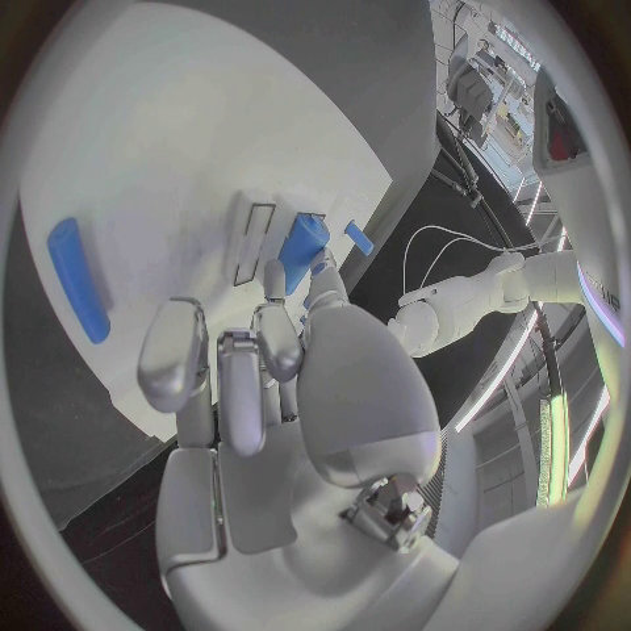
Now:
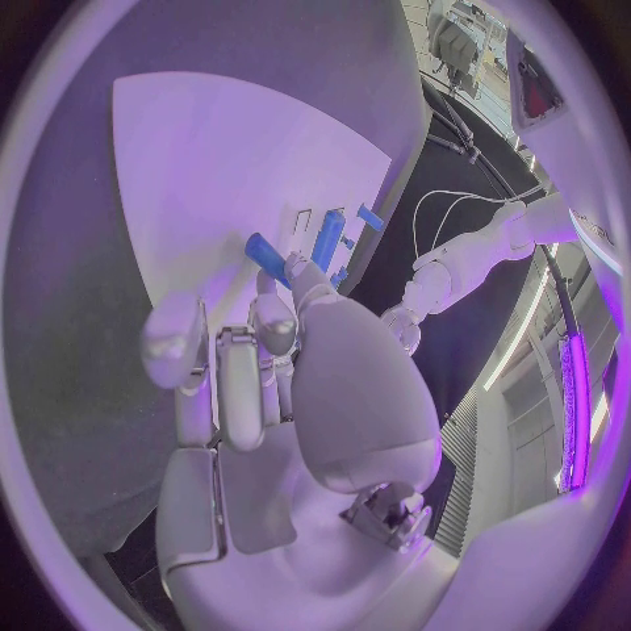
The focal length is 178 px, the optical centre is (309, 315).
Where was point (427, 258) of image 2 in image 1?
[415, 296]
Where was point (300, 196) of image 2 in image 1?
[263, 185]
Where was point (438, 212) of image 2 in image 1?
[432, 248]
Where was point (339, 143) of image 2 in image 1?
[330, 131]
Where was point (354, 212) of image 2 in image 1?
[341, 227]
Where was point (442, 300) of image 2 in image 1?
[426, 344]
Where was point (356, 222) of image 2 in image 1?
[343, 240]
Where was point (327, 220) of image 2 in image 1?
[299, 225]
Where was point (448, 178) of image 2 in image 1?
[447, 217]
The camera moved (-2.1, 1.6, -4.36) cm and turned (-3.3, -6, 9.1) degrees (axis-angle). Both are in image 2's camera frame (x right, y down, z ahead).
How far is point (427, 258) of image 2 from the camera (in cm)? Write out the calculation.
Same point in image 1: (415, 296)
Lens distortion: too large to triangulate
Estimated depth ≈ 34.3 cm
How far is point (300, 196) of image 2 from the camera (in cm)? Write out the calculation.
Same point in image 1: (263, 185)
Lens distortion: too large to triangulate
Estimated depth ≈ 14.1 cm
